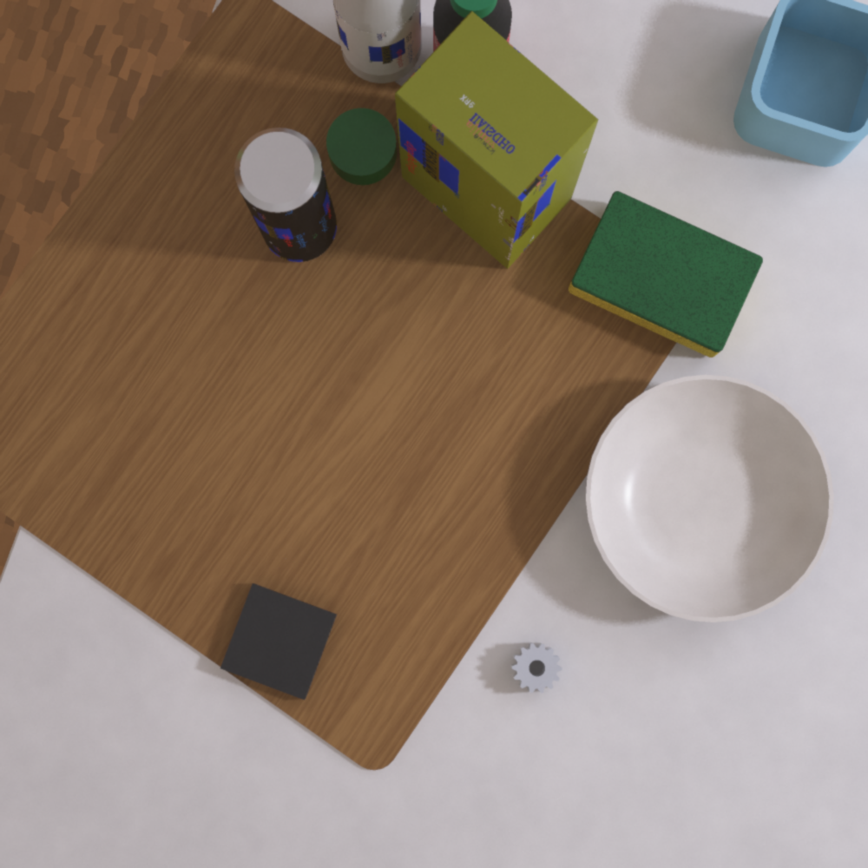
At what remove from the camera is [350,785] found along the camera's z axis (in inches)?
35.65

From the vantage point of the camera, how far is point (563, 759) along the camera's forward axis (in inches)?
35.71

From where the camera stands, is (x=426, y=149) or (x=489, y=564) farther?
(x=489, y=564)

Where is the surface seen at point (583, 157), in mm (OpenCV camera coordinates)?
(95, -175, 850)

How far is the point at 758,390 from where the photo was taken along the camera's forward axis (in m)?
0.90

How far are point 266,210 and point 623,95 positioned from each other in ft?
0.98

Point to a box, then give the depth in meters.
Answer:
[490, 139], 0.785 meters

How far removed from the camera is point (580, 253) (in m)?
0.94

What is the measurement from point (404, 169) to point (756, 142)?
0.820 feet

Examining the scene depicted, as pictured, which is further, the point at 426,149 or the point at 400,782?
the point at 400,782

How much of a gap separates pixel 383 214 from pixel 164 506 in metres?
0.25

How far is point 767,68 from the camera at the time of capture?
37.74 inches

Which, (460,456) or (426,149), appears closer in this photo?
(426,149)

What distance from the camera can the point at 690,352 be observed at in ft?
3.08

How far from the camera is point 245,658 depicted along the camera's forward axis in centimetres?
90.4

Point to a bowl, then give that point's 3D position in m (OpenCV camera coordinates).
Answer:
(709,498), at (0.189, 0.044, 0.923)

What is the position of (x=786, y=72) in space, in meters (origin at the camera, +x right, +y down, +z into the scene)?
(0.251, -0.258, 0.958)

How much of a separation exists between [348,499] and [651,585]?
21.3cm

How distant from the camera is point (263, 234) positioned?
89.8 centimetres
